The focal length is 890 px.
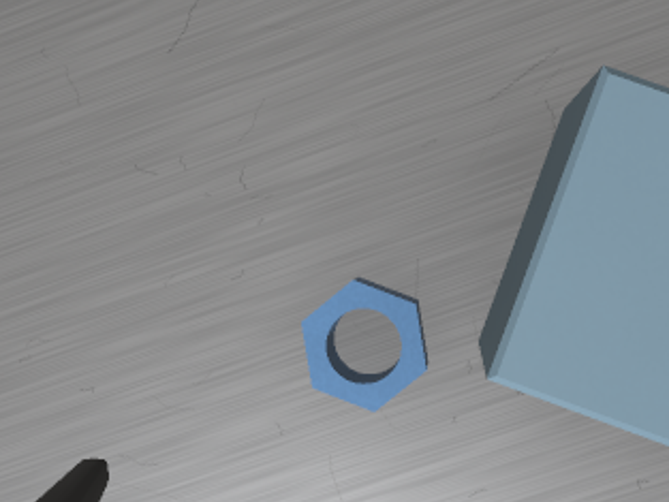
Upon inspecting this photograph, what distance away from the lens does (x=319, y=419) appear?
6.24 inches

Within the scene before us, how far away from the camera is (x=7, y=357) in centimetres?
16.6

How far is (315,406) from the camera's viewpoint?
15.9cm

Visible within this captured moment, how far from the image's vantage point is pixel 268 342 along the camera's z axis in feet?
0.52

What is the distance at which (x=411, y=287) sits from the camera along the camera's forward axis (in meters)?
0.16

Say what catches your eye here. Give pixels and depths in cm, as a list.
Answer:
- nut (338, 370): 15.0 cm

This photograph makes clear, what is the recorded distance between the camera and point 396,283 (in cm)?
15.6

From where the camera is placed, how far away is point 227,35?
0.522 ft

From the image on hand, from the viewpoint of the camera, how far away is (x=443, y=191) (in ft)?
0.51
